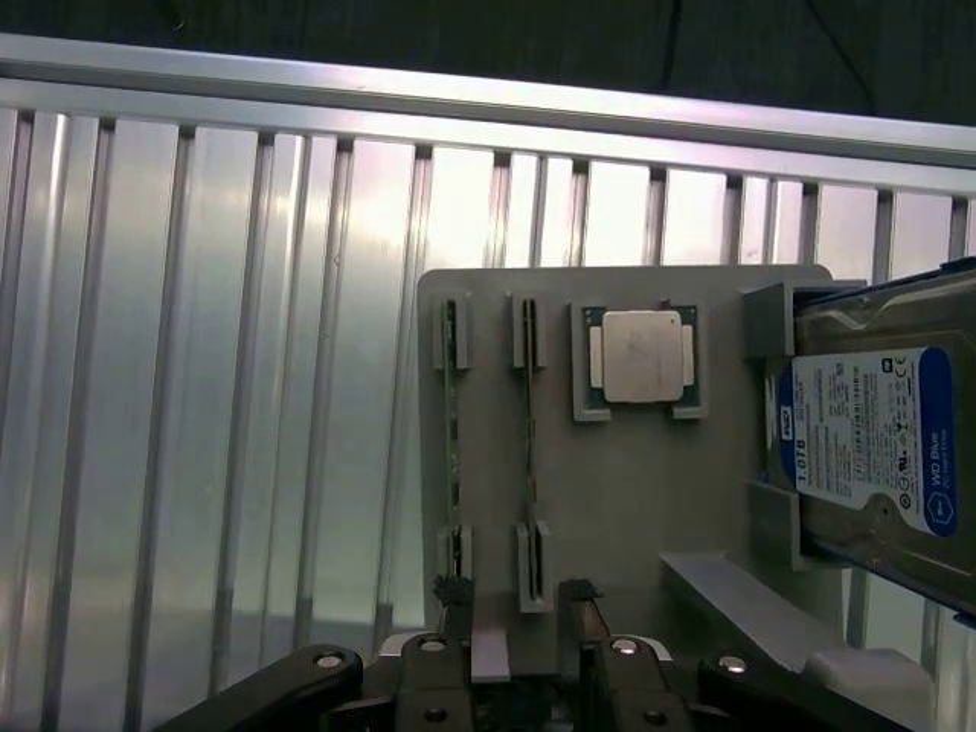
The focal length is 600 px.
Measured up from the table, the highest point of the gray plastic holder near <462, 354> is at 26 mm.
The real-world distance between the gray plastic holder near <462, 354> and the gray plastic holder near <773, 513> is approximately 160 mm.
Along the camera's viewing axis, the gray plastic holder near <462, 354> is 272 mm out.
